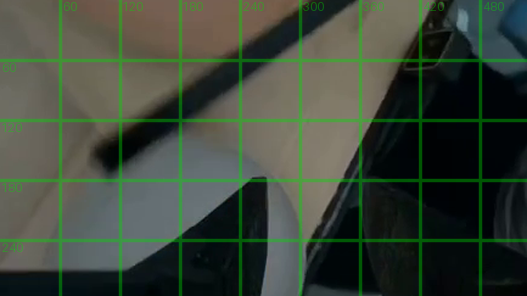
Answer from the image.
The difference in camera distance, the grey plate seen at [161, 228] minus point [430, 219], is 232 millimetres.
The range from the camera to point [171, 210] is 309 millimetres.
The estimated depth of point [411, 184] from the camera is 413 millimetres.
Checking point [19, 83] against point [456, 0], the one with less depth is point [19, 83].
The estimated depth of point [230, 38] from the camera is 288 millimetres.
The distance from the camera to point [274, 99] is 348 millimetres.
